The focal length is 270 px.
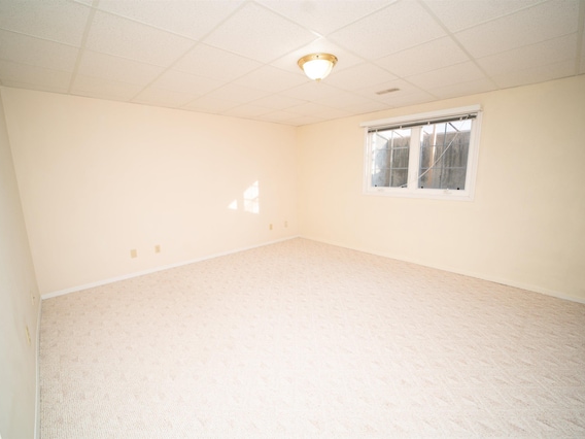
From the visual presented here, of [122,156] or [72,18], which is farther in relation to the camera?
[122,156]

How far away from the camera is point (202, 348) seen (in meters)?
2.24

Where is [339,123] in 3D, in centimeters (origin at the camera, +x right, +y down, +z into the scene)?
(83, -172, 485)

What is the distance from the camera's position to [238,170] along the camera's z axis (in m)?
4.73

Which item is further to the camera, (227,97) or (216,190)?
(216,190)

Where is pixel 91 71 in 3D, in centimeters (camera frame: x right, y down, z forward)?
(-181, -133, 241)

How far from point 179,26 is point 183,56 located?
1.52ft

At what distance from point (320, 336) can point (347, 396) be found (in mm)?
642

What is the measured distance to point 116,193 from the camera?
3547 mm

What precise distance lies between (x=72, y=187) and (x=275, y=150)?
3.21 m

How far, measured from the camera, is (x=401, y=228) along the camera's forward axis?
4.30 m

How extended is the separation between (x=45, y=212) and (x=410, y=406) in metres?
4.02

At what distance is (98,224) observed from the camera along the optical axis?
136 inches

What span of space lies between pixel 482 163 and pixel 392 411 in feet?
10.3

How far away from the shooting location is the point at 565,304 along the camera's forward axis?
9.51ft

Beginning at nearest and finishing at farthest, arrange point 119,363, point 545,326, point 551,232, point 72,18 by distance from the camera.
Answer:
point 72,18 → point 119,363 → point 545,326 → point 551,232

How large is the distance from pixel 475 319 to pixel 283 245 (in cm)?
332

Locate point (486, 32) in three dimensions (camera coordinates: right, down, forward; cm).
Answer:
(131, -126, 185)

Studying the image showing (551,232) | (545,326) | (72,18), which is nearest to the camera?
(72,18)

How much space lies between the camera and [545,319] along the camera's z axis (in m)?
2.60

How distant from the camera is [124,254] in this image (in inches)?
145

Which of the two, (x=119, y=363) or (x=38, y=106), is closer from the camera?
(x=119, y=363)

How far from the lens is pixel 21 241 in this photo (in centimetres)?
250
